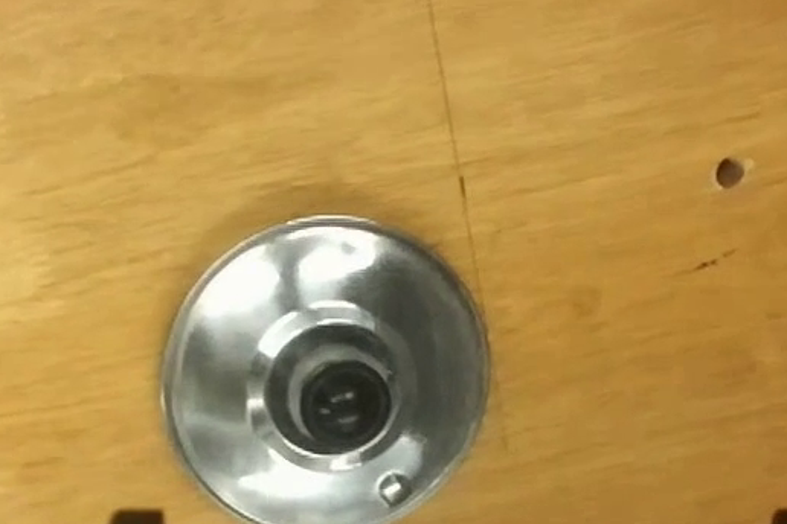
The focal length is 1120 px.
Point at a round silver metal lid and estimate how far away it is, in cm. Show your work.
Position in the image: (325, 346)
Endpoints: (209, 492), (440, 262)
Size in pixels = sqrt((440 - 209)^2 + (492 - 262)^2) = 326 px
True size ≈ 9.0 cm
Distance from the camera = focal length * true size / size in pixels = 1120 * 9.0 / 326 = 30.9 cm
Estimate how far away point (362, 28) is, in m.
0.297
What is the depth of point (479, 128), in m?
0.308
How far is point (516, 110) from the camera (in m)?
0.308
